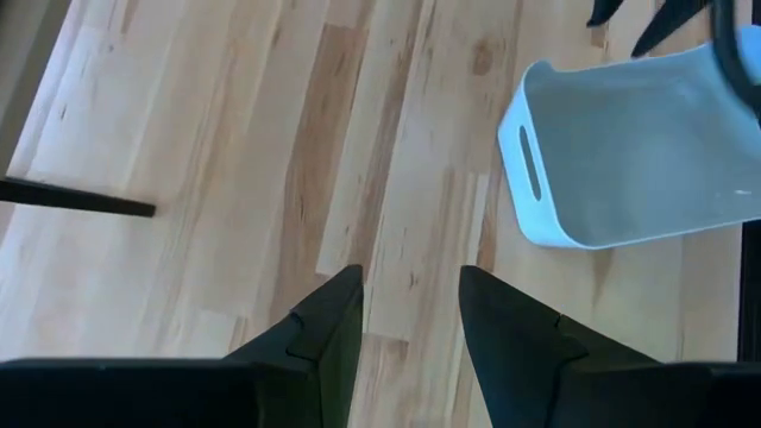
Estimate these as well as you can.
The thin black shelf leg @ (25, 192) is located 0.236 metres from the end effector's fingertips.
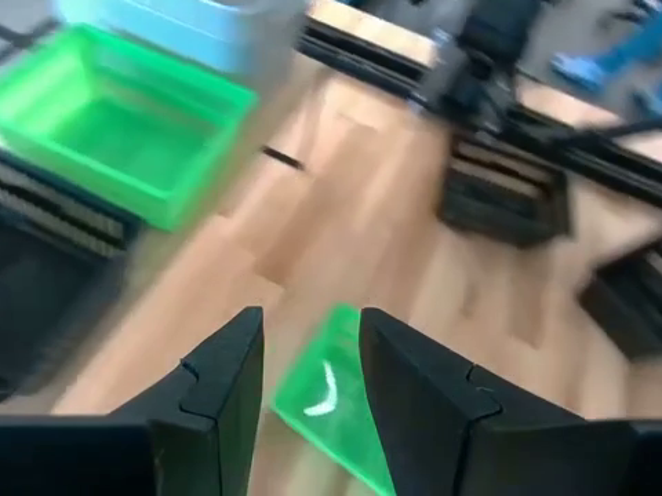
The green basket @ (115, 115) is located 0.317 metres from the end effector's fingertips.
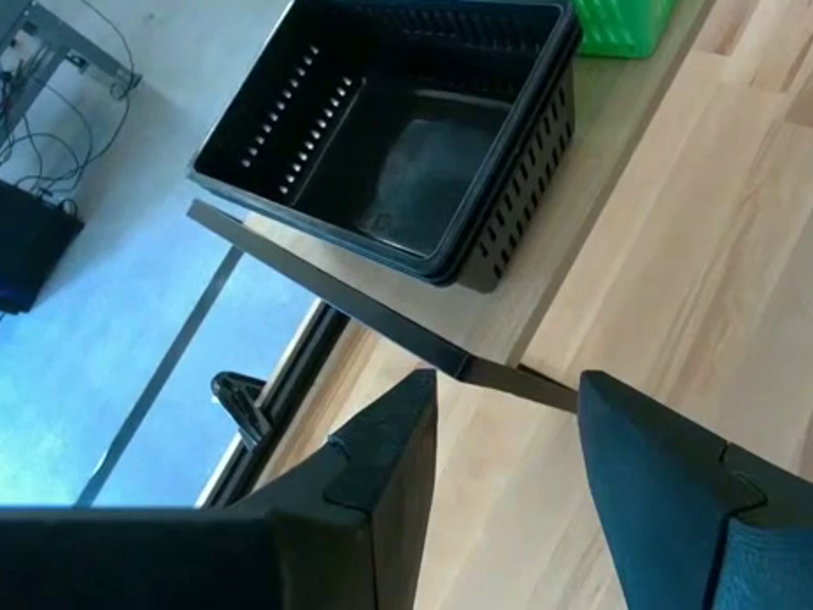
The black basket @ (389, 137) is located 0.221 metres from the end effector's fingertips.
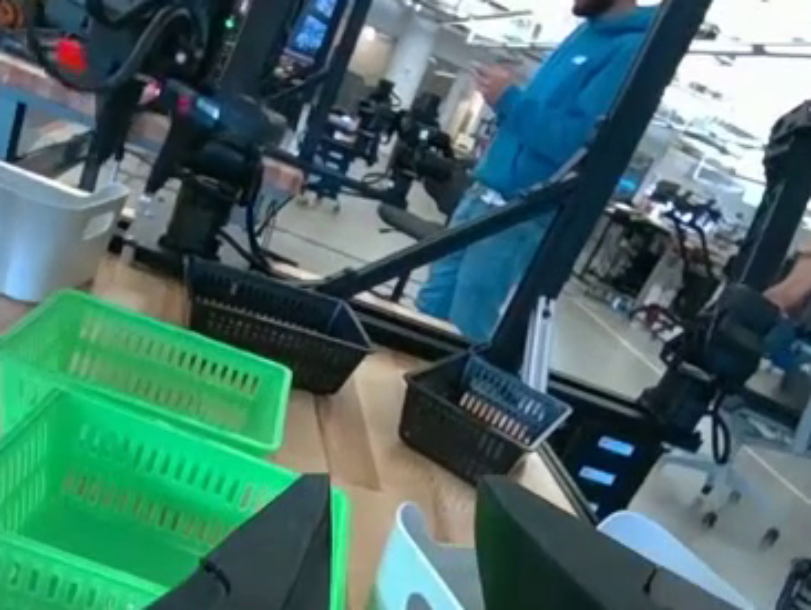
The green basket @ (87, 347) is located 0.394 metres from the end effector's fingertips.
